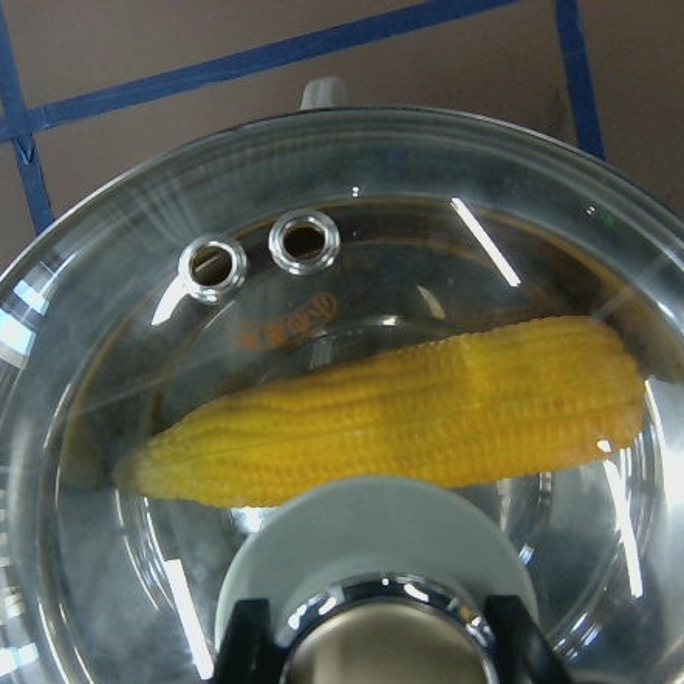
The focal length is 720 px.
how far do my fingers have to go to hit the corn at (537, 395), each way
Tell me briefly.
You'd move 55 millimetres to the right, 45 millimetres up and 67 millimetres forward.
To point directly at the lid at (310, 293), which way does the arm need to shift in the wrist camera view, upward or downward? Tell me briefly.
Head up to aim at the lid at (310, 293).
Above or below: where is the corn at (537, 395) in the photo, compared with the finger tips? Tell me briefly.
In the photo, the corn at (537, 395) is above the finger tips.
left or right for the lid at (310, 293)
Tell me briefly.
From what I can see, left.
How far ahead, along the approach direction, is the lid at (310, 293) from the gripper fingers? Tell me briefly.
Still 107 millimetres.
